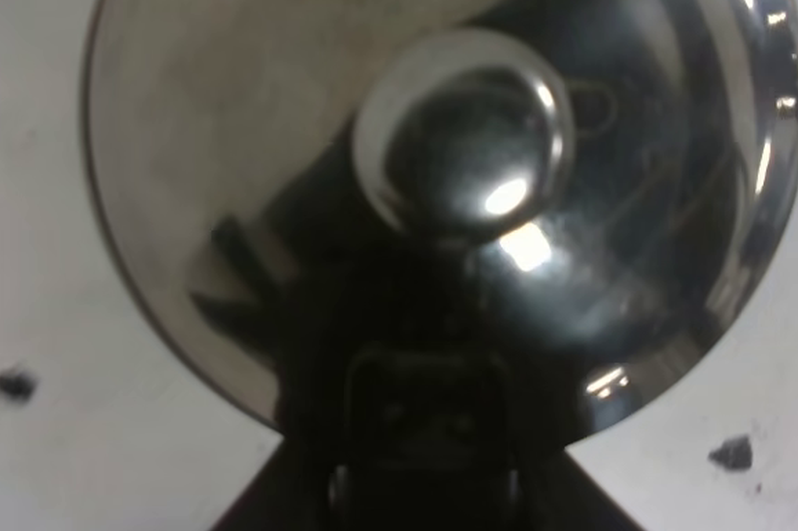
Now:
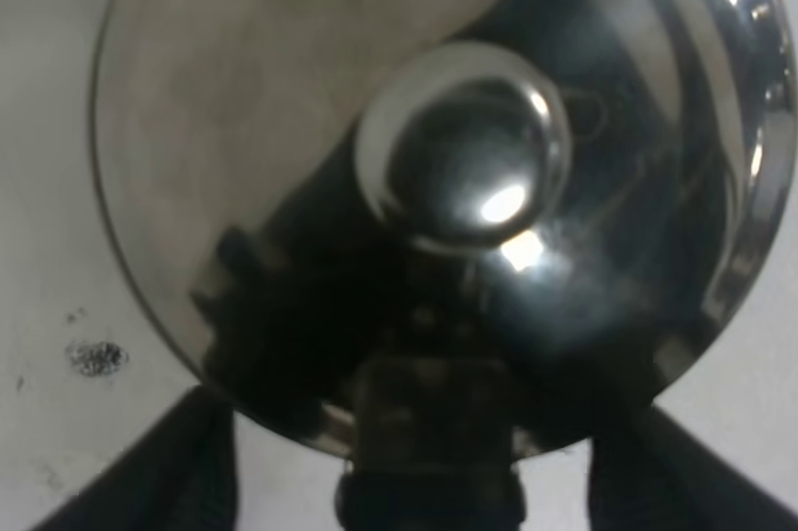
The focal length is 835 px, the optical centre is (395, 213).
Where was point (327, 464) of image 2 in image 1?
hidden
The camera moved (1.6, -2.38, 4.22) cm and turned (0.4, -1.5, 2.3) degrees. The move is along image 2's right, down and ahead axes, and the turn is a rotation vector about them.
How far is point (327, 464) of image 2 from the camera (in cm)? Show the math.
Same point in image 1: hidden, so can't triangulate
Depth ≈ 19.1 cm
